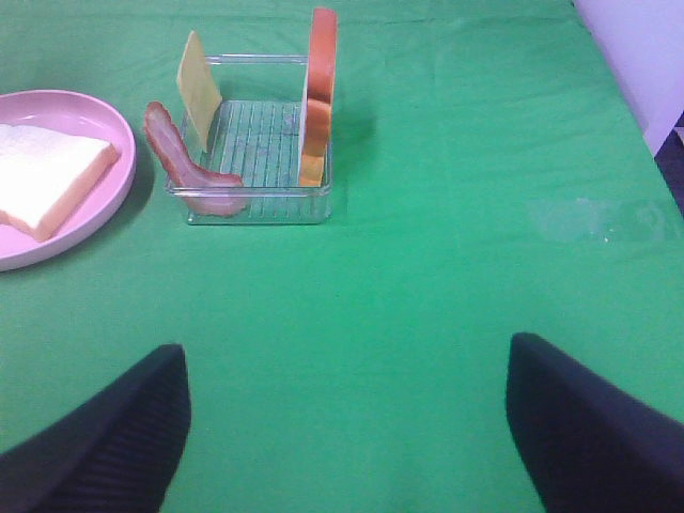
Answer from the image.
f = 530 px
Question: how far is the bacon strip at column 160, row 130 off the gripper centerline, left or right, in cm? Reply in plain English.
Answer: The left/right gap between the gripper fingers and the bacon strip at column 160, row 130 measures 13.5cm left.

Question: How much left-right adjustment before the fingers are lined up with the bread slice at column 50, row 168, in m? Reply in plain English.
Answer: To be in line with the bread slice at column 50, row 168, the fingertips should slide 0.242m left.

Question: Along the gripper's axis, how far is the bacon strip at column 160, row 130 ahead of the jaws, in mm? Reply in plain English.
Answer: Measured along the approach axis, the fingertips are short of the bacon strip at column 160, row 130 by 323mm.

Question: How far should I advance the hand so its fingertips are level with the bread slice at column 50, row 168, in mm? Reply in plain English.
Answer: The approach depth from the fingertips to the bread slice at column 50, row 168 is about 356mm.

